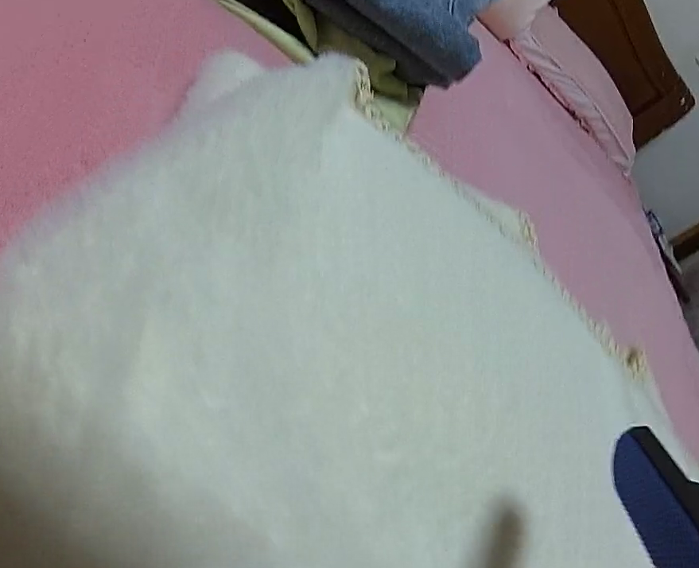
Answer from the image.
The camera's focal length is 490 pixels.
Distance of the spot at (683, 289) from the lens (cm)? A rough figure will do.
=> 162 centimetres.
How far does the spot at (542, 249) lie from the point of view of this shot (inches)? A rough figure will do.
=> 16 inches.
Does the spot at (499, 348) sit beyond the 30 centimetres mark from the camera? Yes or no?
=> No.
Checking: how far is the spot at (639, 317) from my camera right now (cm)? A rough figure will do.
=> 57 centimetres.
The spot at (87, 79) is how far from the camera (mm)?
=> 154 millimetres.
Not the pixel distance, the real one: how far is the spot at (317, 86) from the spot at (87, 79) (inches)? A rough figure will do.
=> 4 inches.
